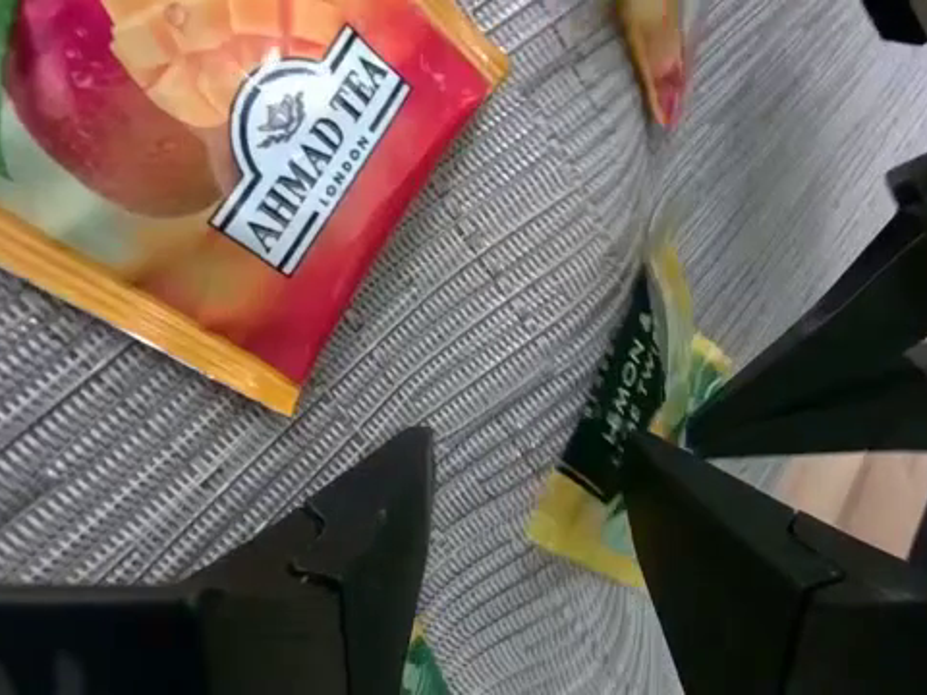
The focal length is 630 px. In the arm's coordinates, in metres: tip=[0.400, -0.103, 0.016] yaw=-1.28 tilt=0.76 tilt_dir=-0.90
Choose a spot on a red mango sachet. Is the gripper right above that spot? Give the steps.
Red mango sachet: pixel (190, 143)
Going straight down, the gripper lands at: (507, 453)
Gap right in the picture ≈ -0.055 m
Gap up in the picture ≈ 0.047 m
Picture right, in the arm's axes = (cos(yaw), sin(yaw)) = (cos(-1.28), sin(-1.28)) = (0.287, -0.958)
Picture up, in the arm's axes = (-sin(yaw), cos(yaw)) = (0.958, 0.287)
Move = gap right × picture right + gap up × picture up = -0.055 × (0.287, -0.958) + 0.047 × (0.958, 0.287) = (0.029, 0.066) m
Target = tip + move = (0.400, -0.103) + (0.029, 0.066) = (0.429, -0.037) m
Length of the move = √(0.029² + 0.066²) = 0.072 m
Lined up (within 0.02 m)? 0.072 ≥ 0.02, so no
